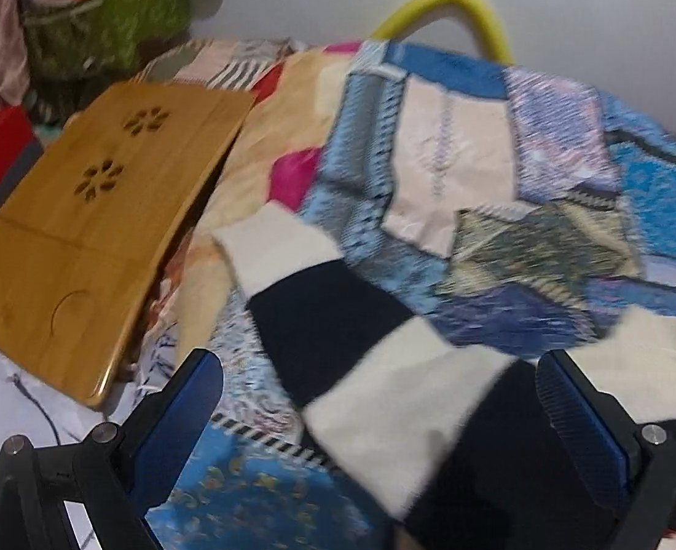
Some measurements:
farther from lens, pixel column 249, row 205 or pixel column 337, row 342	pixel column 249, row 205
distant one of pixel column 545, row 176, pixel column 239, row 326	pixel column 545, row 176
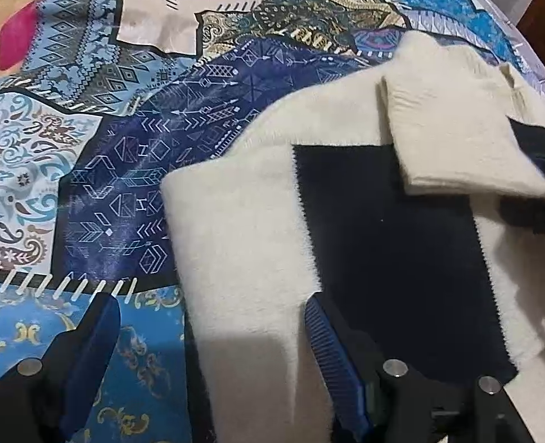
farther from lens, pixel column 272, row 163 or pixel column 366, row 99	pixel column 366, row 99
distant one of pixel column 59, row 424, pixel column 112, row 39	pixel column 112, row 39
